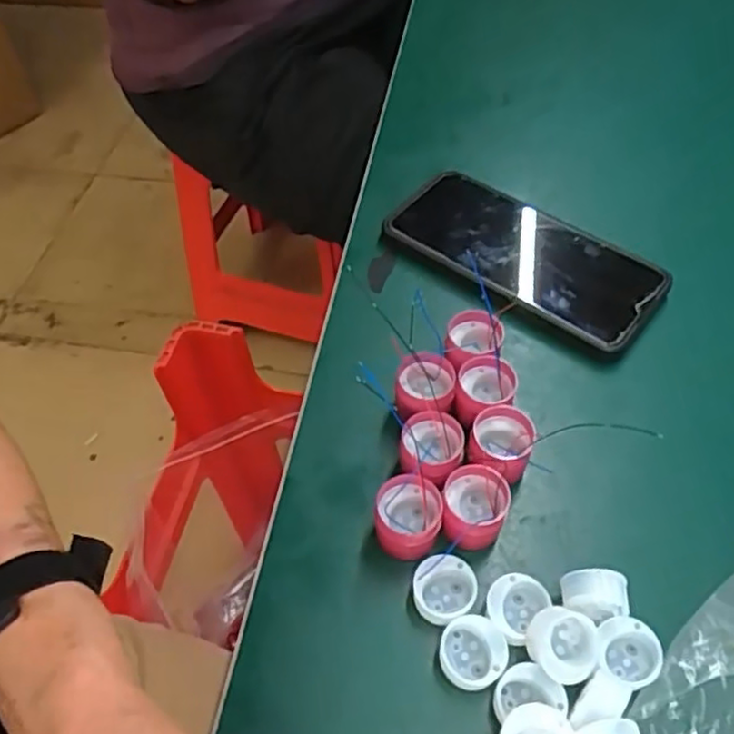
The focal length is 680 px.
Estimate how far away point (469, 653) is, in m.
0.276
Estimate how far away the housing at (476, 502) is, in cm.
31.3
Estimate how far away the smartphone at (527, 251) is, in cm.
42.0
